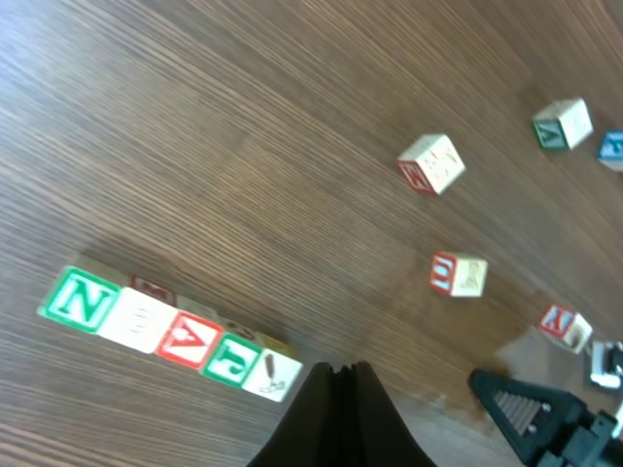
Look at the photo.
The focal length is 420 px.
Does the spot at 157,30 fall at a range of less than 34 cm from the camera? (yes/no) yes
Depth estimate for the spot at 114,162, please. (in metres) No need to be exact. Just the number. 0.25
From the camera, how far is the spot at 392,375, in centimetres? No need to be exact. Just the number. 34
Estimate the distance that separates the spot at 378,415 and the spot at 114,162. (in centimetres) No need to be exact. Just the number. 23
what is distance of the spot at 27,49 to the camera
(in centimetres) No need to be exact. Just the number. 23
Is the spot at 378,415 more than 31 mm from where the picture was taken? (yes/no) yes
